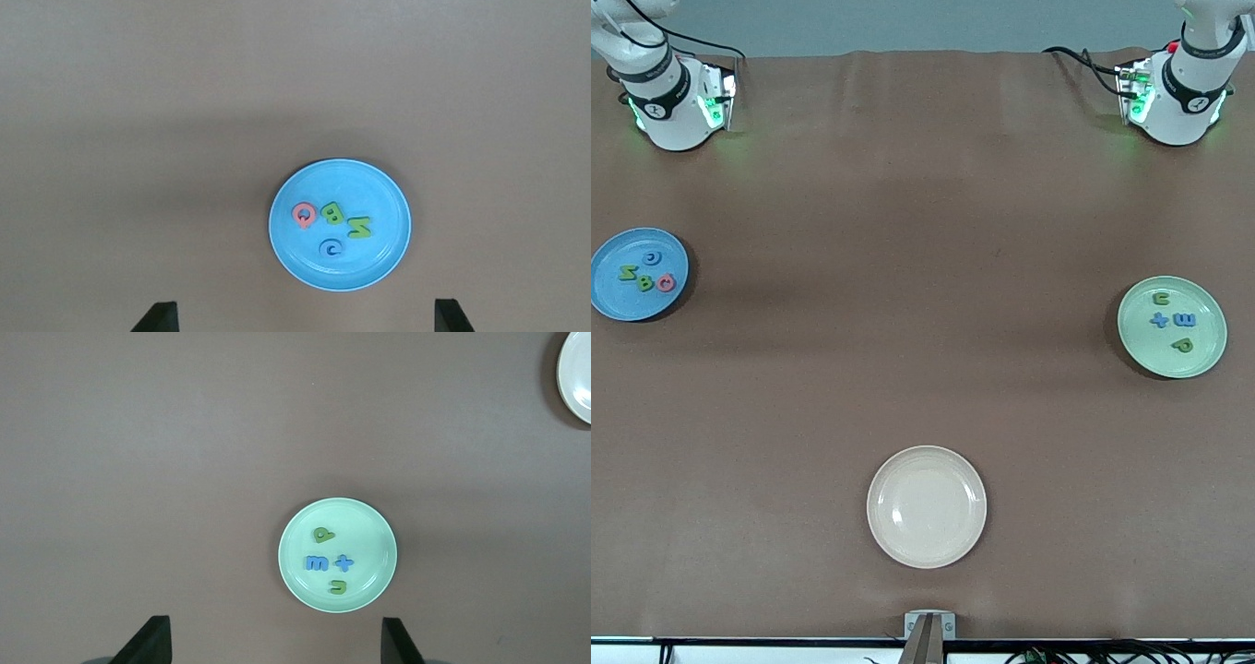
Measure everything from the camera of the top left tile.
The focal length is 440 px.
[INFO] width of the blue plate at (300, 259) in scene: 0.20 m
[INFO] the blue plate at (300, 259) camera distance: 0.63 m
